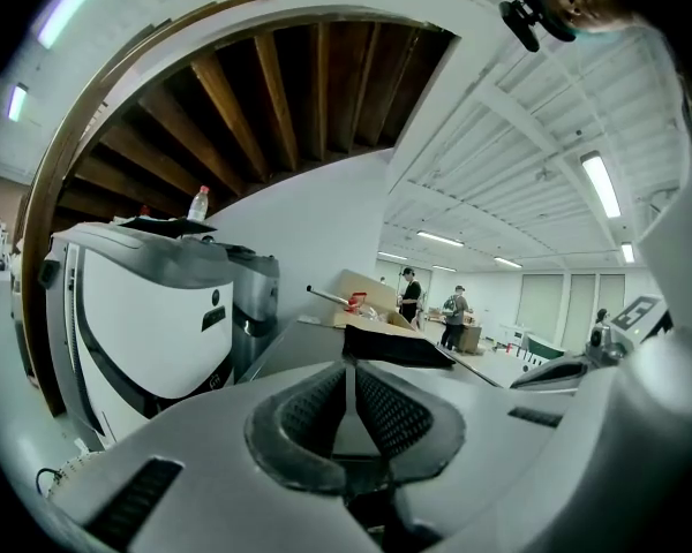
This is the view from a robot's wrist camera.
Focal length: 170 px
Of point <264, 236> and point <484, 207>, the one with the larger depth is point <484, 207>.
The distance between the lens and point <220, 350> is 52 centimeters.
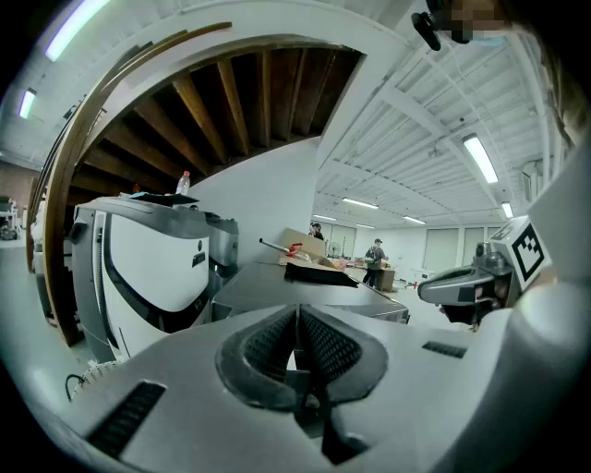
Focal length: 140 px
Of point <280, 119> and point <197, 121>, the one with the larger depth is point <280, 119>.
The distance between the lens and point <188, 260> is 48 centimeters.
